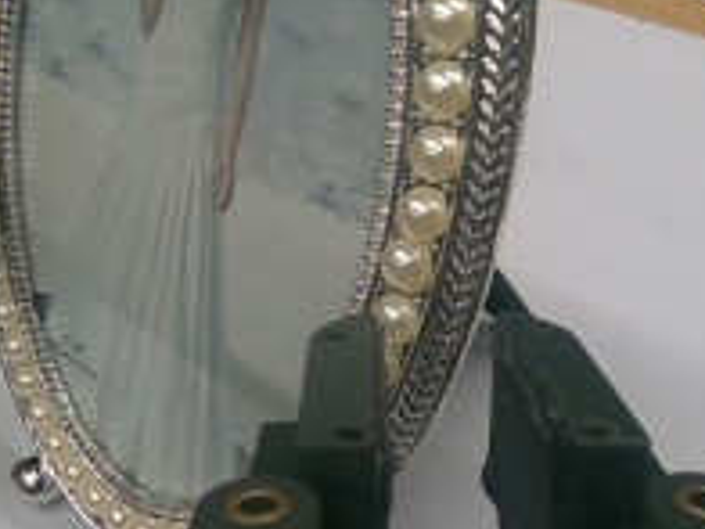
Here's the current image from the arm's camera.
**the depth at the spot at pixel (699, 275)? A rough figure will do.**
243 millimetres

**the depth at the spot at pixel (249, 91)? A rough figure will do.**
123 millimetres

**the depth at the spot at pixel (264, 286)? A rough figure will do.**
127 millimetres

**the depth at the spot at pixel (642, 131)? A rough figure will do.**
306 millimetres

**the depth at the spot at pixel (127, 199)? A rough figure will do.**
154 millimetres

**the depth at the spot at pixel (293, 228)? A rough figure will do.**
120 millimetres

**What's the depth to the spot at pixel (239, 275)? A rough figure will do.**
132 millimetres

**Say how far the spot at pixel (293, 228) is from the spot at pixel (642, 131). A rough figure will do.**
227 millimetres

